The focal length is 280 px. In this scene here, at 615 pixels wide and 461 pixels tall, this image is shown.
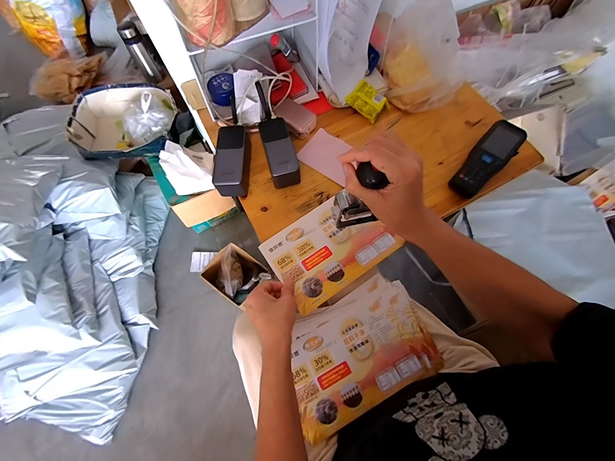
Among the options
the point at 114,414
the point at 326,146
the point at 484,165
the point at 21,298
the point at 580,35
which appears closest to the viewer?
the point at 484,165

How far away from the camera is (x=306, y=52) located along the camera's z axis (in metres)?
0.618

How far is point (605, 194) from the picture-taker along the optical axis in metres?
0.800

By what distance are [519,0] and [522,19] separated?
83 millimetres

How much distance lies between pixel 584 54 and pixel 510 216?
0.674 metres

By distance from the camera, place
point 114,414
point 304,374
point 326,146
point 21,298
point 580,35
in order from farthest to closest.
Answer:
point 580,35 → point 114,414 → point 21,298 → point 326,146 → point 304,374

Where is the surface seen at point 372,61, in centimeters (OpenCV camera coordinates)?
(14.2, -37.0, 60.2)

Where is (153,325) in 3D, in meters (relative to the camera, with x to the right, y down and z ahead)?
(-0.497, 0.309, 0.890)

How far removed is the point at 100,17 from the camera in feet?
4.353

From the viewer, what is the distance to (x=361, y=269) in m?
0.461

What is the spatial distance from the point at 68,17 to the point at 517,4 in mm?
1954

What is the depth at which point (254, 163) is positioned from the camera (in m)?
0.547

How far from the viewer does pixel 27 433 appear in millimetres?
799

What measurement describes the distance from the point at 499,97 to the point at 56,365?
1.461m

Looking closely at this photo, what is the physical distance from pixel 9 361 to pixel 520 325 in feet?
3.709

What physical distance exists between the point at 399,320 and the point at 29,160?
1118mm

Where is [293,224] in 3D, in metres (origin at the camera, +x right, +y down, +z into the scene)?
(-0.025, -0.010, 0.486)

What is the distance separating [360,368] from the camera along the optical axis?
1.433ft

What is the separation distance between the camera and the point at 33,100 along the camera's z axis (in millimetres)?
1227

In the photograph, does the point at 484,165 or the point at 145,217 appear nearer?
the point at 484,165

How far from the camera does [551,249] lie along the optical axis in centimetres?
72.1

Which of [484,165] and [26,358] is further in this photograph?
[26,358]
